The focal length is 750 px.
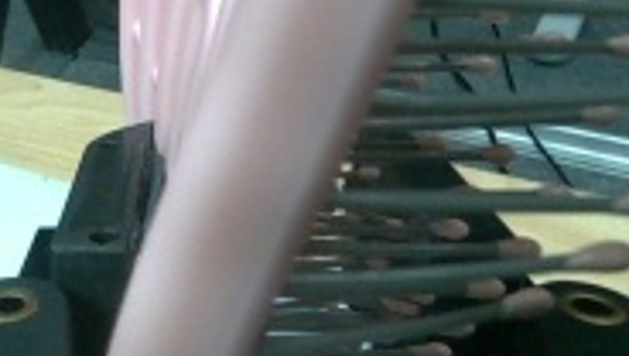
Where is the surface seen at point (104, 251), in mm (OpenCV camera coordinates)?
(-22, 8, 74)

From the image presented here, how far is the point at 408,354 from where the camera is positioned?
0.244 feet

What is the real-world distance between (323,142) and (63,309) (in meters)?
0.04

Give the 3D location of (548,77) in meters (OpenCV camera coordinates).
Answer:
(0.390, -0.174, 1.351)

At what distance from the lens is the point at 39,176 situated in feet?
1.39

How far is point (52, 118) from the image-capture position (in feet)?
1.61

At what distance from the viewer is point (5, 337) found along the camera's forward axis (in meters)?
0.06

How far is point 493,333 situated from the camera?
78 mm

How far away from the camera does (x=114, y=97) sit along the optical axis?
49.5cm

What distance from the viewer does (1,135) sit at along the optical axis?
1.585ft

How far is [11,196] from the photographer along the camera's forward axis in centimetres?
41.4
